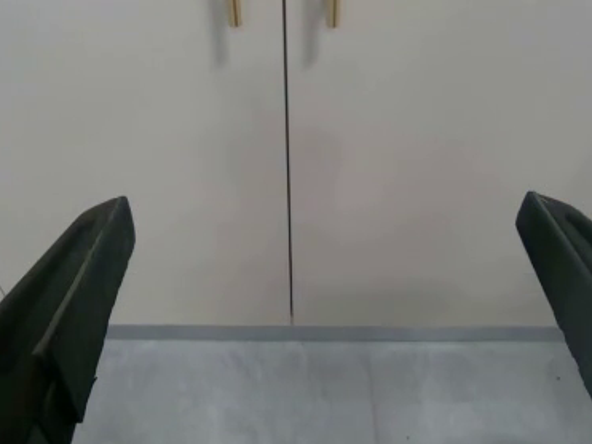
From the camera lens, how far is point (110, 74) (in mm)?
492

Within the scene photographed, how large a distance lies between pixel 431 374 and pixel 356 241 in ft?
1.004

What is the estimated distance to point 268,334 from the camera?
860 millimetres

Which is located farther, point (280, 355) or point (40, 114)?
point (280, 355)

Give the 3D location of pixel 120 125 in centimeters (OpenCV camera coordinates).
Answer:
(-17.9, -9.8, 52.9)

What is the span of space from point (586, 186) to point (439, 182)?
16.7cm

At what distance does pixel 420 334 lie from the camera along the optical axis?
849 mm

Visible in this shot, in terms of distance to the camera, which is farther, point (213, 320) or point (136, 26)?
point (213, 320)

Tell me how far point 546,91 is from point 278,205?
11.77 inches

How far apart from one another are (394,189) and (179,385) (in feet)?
1.525

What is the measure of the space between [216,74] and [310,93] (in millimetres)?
91

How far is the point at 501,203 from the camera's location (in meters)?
0.603

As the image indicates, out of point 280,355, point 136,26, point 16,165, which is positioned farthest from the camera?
point 280,355

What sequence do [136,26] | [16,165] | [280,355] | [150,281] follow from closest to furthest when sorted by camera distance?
1. [136,26]
2. [16,165]
3. [150,281]
4. [280,355]

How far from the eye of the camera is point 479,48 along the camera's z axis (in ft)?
1.567

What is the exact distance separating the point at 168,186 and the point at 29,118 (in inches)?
6.05

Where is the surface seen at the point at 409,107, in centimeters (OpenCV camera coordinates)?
(11.1, -11.3, 51.8)

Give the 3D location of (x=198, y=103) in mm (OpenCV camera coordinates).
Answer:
(-96, -117, 512)

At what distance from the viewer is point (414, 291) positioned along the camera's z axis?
2.323 ft

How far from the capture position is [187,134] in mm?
537

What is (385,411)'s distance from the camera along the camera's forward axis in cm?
76.5

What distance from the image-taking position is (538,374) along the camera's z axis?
2.653 feet

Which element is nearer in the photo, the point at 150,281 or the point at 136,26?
the point at 136,26
